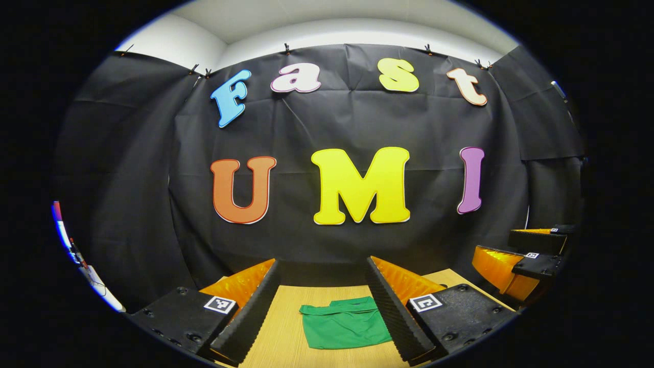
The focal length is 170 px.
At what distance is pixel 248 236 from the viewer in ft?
1.61

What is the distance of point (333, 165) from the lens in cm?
46.5

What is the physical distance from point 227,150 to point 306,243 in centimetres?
44.8

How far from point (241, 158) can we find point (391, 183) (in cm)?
48.5

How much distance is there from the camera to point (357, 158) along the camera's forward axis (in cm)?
46.7

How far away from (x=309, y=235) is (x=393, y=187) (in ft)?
1.01

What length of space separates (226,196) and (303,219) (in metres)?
0.28

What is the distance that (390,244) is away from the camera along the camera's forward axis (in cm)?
47.8

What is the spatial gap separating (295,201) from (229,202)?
0.24 metres

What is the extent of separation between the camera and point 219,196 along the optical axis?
48.9 cm

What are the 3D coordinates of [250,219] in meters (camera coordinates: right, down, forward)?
(-0.248, 0.128, 0.491)

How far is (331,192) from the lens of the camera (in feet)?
1.54

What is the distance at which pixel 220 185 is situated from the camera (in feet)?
1.60

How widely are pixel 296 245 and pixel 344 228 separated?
16.7 cm

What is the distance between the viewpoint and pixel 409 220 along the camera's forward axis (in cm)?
46.9

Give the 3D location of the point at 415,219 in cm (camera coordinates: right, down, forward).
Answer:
(29.6, 12.9, 47.0)

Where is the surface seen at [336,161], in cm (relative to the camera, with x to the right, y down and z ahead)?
(3.3, -7.7, 46.3)

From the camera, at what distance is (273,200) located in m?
0.48
